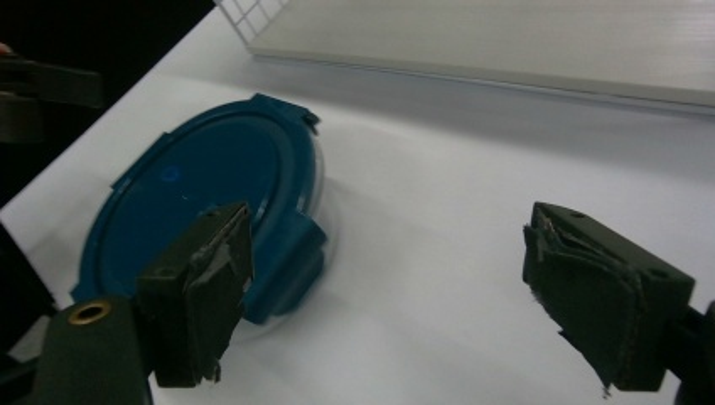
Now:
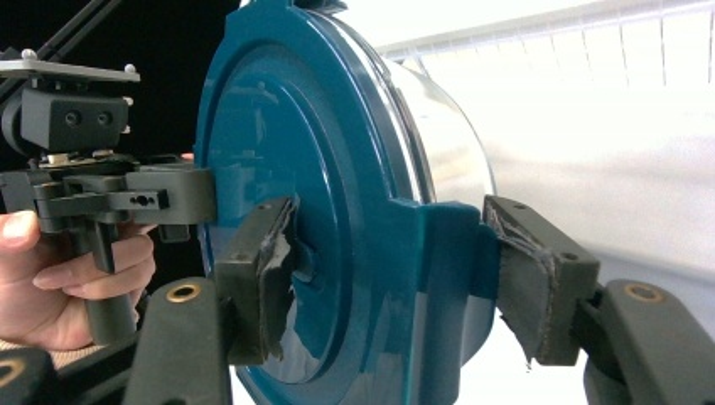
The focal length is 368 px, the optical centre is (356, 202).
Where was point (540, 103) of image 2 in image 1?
out of view
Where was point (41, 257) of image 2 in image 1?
out of view
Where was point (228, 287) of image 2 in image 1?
on the gripper
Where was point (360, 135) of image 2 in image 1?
moved
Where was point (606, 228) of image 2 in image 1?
[452, 52]
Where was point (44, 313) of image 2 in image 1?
out of view
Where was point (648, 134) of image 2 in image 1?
out of view
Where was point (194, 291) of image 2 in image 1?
on the gripper
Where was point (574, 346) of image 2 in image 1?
on the gripper
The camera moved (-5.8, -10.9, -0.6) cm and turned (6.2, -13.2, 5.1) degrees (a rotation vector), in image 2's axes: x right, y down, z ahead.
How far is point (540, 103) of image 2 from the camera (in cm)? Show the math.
In image 1: out of view, so can't triangulate
Estimated depth ≈ 36.6 cm
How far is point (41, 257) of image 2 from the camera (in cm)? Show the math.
In image 1: out of view, so can't triangulate
Estimated depth ≈ 20.8 cm
